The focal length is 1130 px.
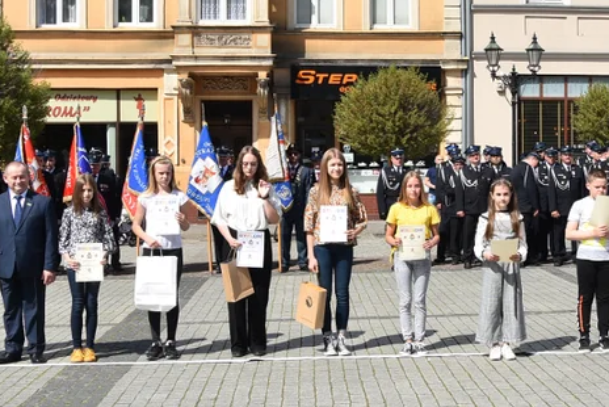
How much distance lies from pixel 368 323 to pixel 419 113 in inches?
452

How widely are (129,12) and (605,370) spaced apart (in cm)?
2224

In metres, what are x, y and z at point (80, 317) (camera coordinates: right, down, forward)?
(-2.01, 1.03, 10.71)

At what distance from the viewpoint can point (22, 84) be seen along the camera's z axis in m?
25.5

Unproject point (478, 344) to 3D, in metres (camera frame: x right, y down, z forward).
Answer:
(1.68, 1.37, 10.88)

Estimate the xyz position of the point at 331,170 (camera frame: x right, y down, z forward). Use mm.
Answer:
(260, -319, 10797)

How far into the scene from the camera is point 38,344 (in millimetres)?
10757

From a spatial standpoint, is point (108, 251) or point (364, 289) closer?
point (108, 251)

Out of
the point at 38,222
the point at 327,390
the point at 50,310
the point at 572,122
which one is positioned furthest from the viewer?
the point at 572,122

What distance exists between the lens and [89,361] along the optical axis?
34.9ft

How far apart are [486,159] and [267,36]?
34.6 ft

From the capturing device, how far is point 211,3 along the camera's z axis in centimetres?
2859

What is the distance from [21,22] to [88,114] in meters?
2.85

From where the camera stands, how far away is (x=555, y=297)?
47.0 feet

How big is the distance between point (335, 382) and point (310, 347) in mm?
1764

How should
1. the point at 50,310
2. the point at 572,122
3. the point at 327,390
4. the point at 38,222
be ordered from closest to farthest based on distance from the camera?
the point at 327,390 < the point at 38,222 < the point at 50,310 < the point at 572,122

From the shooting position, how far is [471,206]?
1855cm

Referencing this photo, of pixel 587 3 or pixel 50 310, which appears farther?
pixel 587 3

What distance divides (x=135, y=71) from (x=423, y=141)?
9.02 meters

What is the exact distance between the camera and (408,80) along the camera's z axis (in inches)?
932

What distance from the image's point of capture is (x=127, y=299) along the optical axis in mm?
15045

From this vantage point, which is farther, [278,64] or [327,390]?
[278,64]

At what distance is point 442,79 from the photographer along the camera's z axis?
29.0 meters
